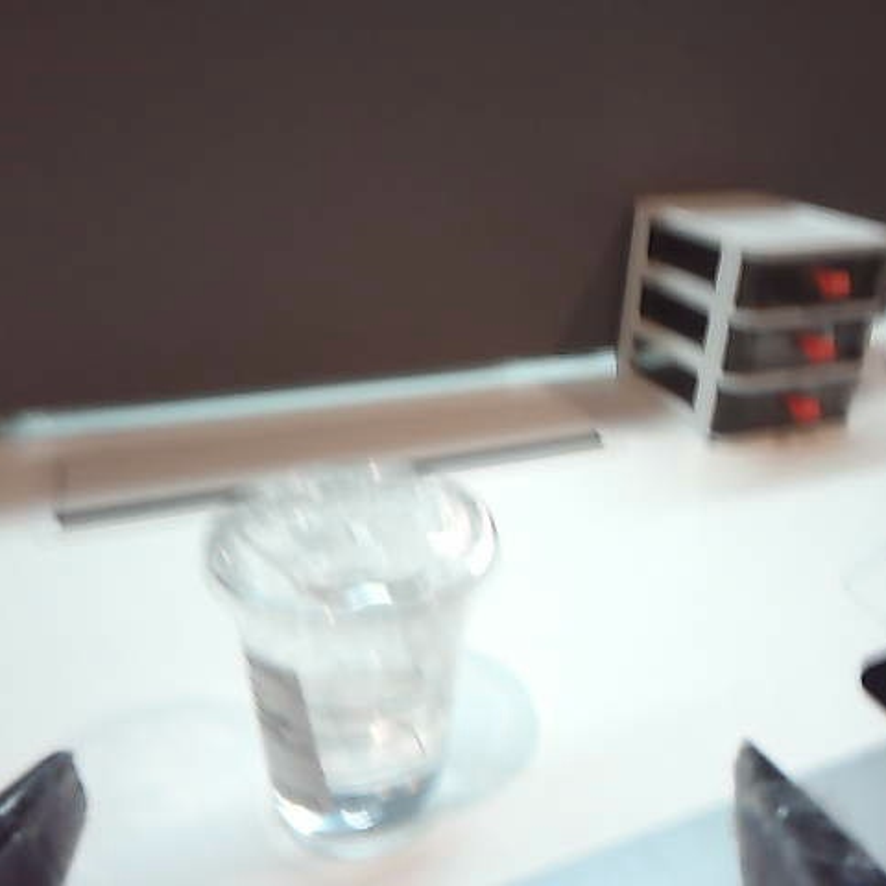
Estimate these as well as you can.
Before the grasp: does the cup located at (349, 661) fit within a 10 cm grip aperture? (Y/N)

Y

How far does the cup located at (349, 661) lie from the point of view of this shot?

25.3 cm

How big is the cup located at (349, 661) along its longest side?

12.6 cm

